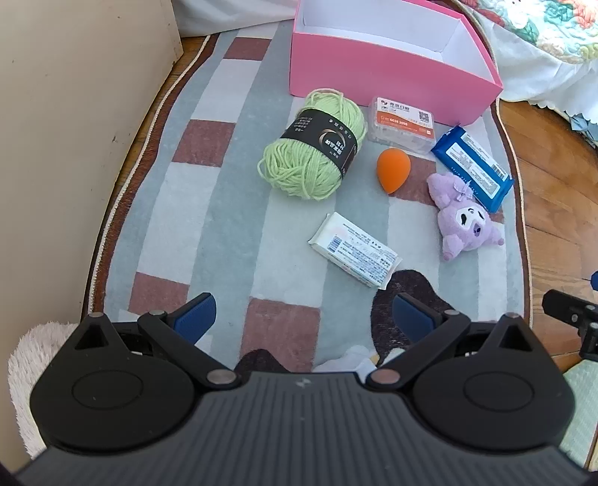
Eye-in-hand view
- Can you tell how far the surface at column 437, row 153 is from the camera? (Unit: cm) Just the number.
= 33.3
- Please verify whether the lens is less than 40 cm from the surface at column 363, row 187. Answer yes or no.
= yes
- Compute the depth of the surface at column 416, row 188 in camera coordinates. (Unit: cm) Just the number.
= 32.2
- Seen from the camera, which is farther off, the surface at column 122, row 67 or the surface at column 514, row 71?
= surface at column 514, row 71
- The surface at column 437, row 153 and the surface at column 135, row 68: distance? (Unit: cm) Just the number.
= 42.2
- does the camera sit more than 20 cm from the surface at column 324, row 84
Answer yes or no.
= yes
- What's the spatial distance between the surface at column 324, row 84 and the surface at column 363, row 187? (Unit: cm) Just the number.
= 14.5
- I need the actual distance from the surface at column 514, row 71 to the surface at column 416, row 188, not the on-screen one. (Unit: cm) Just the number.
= 38.2
